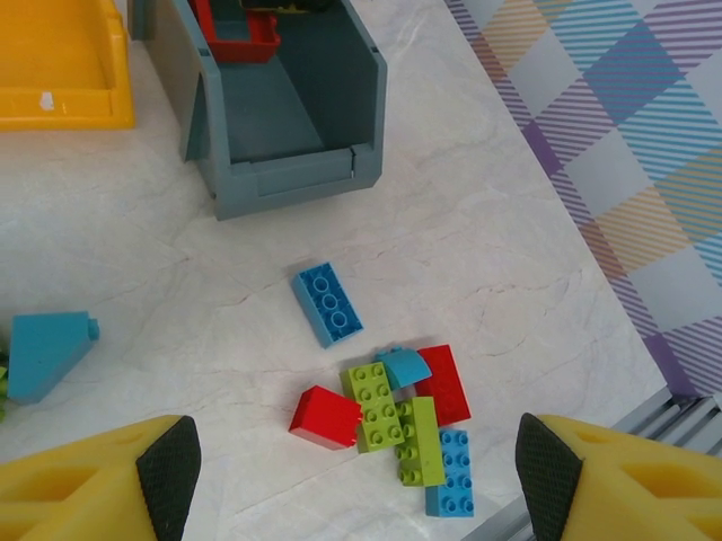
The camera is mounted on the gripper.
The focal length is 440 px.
The orange bin seen at 63,47, as compared with the lime green lego seen at 364,383, is found further to the left in the image.
Which way the orange bin seen at 63,47 moves to reach the blue brick seen at 319,292, left or right in the image: right.
Vertical direction in the photo, the orange bin seen at 63,47 to the lime green lego seen at 364,383: down.
